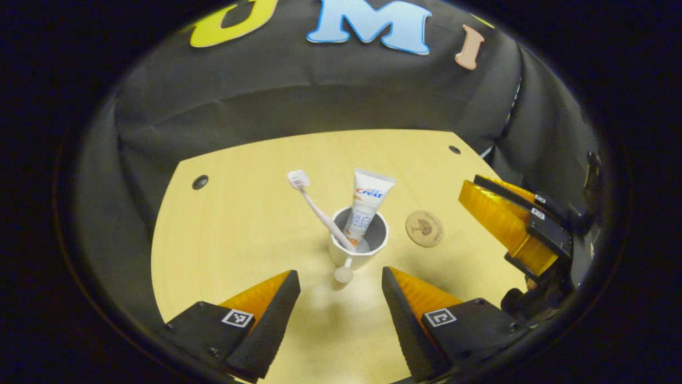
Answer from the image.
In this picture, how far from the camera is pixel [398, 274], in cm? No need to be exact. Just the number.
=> 12
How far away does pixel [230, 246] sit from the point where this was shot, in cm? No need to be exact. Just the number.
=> 28
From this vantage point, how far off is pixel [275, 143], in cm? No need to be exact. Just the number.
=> 53
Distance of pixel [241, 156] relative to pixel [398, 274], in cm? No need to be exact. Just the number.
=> 55
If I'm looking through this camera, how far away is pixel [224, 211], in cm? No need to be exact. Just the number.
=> 34
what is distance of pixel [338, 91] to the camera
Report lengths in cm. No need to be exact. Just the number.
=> 45
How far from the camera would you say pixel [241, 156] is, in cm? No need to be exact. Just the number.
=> 48
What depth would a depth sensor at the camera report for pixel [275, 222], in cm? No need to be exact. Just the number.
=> 34
